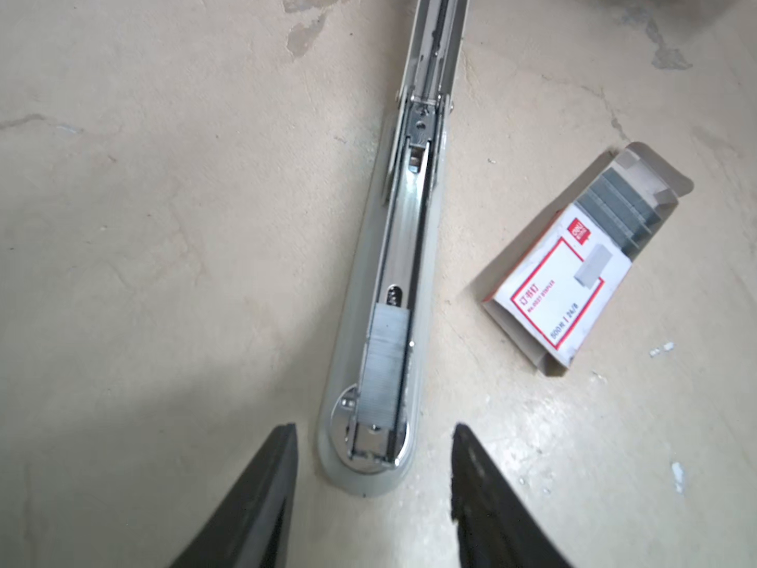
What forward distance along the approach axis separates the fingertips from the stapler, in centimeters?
7 cm
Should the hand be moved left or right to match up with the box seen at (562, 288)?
right
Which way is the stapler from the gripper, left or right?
right
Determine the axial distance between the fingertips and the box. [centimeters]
7 cm
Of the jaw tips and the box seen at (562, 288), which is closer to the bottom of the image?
the jaw tips
